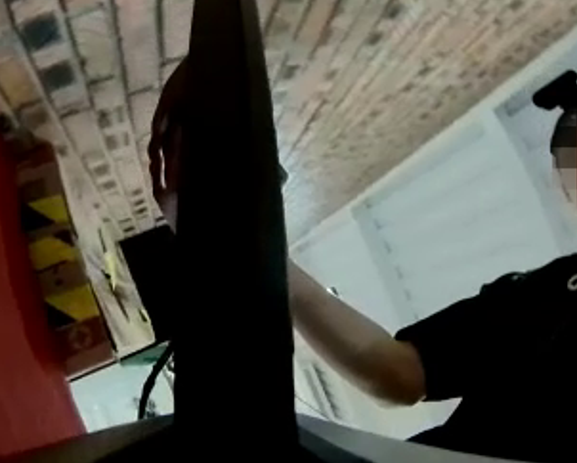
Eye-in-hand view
(1) Which is the more faraway one, the spot at (176,22) or the spot at (474,236)?
Solution: The spot at (474,236).
(2) Can you measure the spot at (474,175) to the spot at (27,211) (m)?
Solution: Roughly 2.41 m.
(3) At what distance from the camera does the spot at (419,245) appear (m)?
Solution: Roughly 2.62 m.
(4) I want to know how far the spot at (407,127) is from the spot at (474,236). I need it in m.
Solution: Roughly 1.33 m.
(5) Compare the depth of the spot at (438,52) and the spot at (407,127). Which is farther?
Solution: The spot at (407,127).
(6) Depth order question: does the spot at (474,175) come after the spot at (27,211) going away from the camera?
Solution: Yes.
